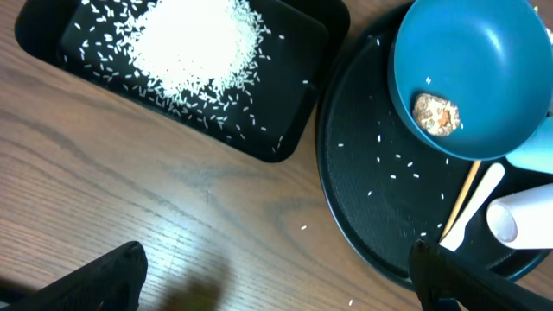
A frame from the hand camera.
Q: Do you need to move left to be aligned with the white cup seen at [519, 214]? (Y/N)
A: N
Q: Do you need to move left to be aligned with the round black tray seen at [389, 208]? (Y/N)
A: N
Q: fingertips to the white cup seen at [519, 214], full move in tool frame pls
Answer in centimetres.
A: right: 26.8, down: 12.2, forward: 17.8
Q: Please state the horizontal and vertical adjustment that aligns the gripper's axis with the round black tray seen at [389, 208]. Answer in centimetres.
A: right: 13.2, down: 13.1
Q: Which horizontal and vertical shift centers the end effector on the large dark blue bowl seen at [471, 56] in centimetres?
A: right: 24.1, up: 3.1
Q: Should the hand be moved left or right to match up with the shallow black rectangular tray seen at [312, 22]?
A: right
